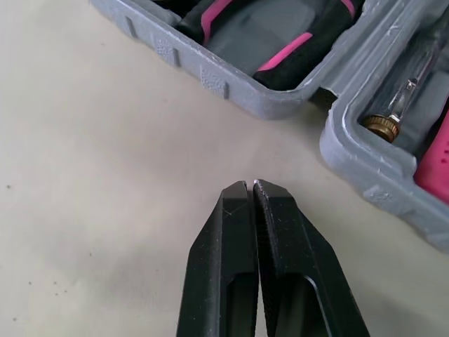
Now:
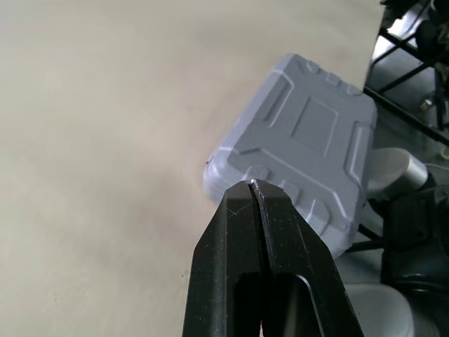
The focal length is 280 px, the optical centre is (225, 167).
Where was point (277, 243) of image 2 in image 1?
on the gripper
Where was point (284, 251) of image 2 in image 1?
on the gripper
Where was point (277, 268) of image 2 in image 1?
on the gripper
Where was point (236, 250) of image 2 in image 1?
on the gripper
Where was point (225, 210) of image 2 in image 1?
on the gripper
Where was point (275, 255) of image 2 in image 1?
on the gripper
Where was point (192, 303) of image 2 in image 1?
on the gripper
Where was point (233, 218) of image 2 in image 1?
on the gripper
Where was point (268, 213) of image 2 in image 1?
on the gripper
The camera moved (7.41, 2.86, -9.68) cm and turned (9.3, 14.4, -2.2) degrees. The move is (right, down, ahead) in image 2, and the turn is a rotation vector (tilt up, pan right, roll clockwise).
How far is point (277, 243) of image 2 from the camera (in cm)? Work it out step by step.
Match in image 1: it moves with the camera, so can't triangulate
Depth by eye: about 6.2 cm
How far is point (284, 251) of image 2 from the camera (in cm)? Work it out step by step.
Match in image 1: it moves with the camera, so can't triangulate
Depth by eye: about 6.0 cm
